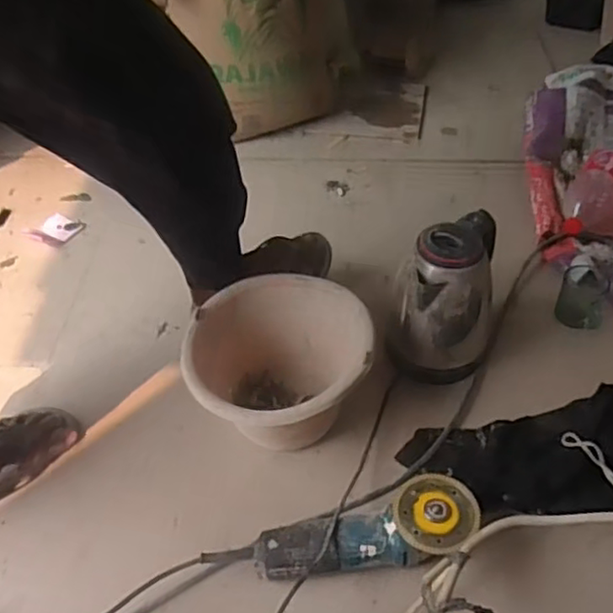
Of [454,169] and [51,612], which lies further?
[454,169]

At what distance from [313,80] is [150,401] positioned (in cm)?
79.8

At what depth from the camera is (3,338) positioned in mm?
1094

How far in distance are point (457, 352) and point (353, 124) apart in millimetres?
724

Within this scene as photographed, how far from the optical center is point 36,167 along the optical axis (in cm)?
140.3

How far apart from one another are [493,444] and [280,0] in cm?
89.1

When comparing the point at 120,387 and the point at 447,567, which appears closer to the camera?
the point at 447,567

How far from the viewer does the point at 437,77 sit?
158.1 centimetres

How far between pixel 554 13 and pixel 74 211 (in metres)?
1.354

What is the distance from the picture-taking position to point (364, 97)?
1541mm

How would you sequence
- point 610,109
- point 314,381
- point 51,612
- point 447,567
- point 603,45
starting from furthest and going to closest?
point 603,45 → point 610,109 → point 314,381 → point 51,612 → point 447,567

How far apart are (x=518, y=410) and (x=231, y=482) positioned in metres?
0.425

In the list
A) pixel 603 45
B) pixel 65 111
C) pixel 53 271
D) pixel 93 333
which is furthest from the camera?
pixel 603 45

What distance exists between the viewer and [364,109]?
150.6 cm

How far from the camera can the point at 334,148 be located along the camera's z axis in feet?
4.623

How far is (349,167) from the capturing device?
4.486 ft

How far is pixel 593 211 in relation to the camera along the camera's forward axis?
119.3cm

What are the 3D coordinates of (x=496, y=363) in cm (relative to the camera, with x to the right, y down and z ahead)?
(29.7, 8.9, 100.4)

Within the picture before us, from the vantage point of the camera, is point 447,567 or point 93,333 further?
point 93,333

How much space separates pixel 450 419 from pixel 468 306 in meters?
0.163

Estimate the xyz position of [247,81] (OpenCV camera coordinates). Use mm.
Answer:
(-121, -460, 1309)

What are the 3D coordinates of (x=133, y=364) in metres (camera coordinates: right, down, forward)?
(-0.280, 0.093, 1.038)

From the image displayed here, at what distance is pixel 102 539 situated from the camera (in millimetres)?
845
